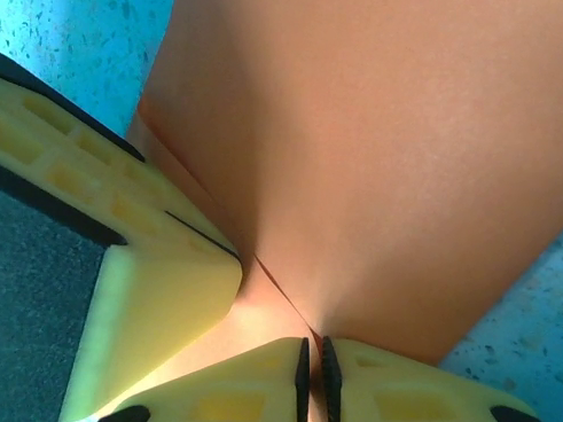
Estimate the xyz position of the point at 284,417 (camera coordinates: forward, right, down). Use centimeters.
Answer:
(6.1, 0.1, 2.8)

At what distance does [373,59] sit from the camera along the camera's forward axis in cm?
8.1

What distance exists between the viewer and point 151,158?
11.9 centimetres

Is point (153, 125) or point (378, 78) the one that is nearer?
point (378, 78)

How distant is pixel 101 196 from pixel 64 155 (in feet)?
0.035

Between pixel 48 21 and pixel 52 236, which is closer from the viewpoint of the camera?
pixel 52 236

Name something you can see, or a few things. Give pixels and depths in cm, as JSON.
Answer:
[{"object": "paper", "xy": [424, 119], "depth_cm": 7.7}]

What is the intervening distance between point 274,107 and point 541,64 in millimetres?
51

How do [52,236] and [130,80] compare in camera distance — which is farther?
[130,80]

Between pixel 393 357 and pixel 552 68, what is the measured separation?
54 millimetres

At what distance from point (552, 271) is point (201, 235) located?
6.6 cm

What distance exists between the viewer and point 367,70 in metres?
0.082

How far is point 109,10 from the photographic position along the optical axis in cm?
12.2

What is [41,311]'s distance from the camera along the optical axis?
69 mm

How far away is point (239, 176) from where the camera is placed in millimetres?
103

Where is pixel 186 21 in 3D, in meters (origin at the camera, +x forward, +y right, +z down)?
(0.106, -0.023, -0.045)

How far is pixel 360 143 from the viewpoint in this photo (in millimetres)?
85

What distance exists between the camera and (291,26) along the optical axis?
90 millimetres
